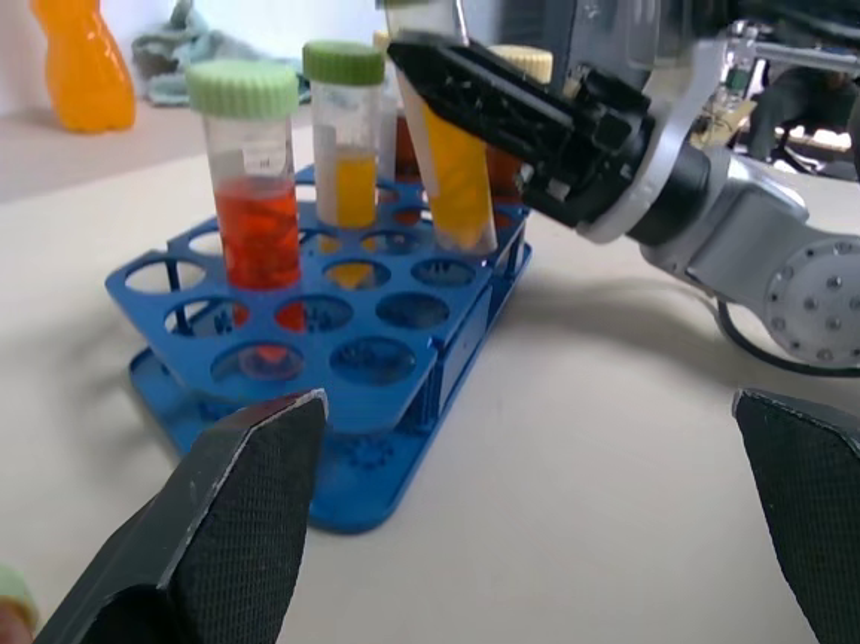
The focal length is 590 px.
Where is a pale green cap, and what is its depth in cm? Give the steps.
Position in the image: (226, 88)
Edge pixels: (188, 89), (298, 89)
Size in pixels = 298 - 188 = 110 px
Actual size ≈ 3.4 cm
Distance from the camera = focal length × actual size / size in pixels = 590 × 3.4 / 110 = 18.2 cm
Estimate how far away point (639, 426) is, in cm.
24.9
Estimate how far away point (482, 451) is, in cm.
22.6
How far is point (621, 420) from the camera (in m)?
0.250
